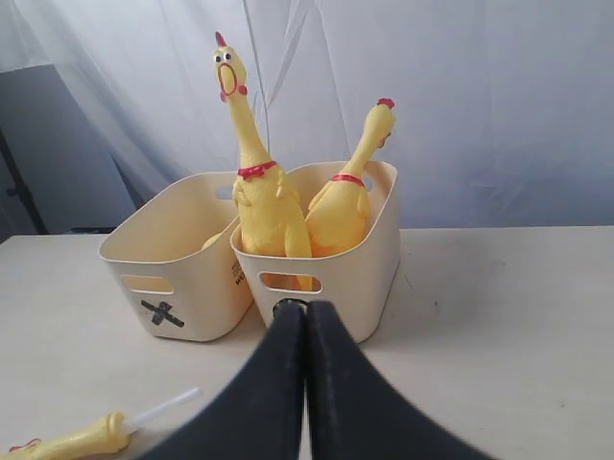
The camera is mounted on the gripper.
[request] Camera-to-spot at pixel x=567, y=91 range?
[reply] Approx. 69.5 cm.
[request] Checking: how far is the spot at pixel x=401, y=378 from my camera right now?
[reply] Approx. 51.6 cm.
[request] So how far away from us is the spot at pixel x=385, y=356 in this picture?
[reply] Approx. 54.6 cm.
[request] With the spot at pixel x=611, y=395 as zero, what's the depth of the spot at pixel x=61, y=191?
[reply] Approx. 93.7 cm.
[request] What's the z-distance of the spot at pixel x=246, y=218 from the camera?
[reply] Approx. 57.0 cm.
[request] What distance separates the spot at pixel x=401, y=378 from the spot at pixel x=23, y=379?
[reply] Approx. 50.8 cm.
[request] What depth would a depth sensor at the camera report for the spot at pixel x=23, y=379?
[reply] Approx. 64.9 cm.
